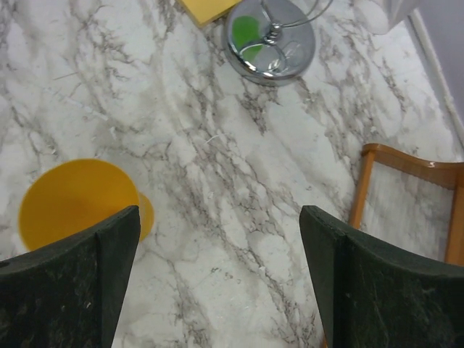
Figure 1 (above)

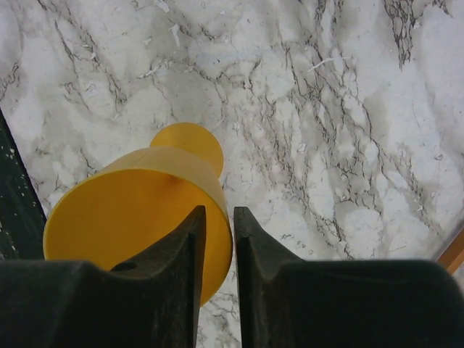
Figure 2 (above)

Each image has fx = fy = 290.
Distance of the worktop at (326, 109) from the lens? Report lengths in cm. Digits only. 27.4
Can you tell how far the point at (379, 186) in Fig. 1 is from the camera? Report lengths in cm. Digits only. 44.2
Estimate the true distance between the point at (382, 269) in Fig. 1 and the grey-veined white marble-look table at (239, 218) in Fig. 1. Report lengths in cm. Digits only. 32.9
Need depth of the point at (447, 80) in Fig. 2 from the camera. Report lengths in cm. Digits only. 26.9
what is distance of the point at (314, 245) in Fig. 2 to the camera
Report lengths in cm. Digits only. 32.0
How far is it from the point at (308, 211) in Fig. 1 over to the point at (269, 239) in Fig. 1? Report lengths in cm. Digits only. 27.4
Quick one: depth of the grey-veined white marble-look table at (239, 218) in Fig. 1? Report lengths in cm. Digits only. 39.6
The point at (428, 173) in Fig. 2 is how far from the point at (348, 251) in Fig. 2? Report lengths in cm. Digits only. 11.8
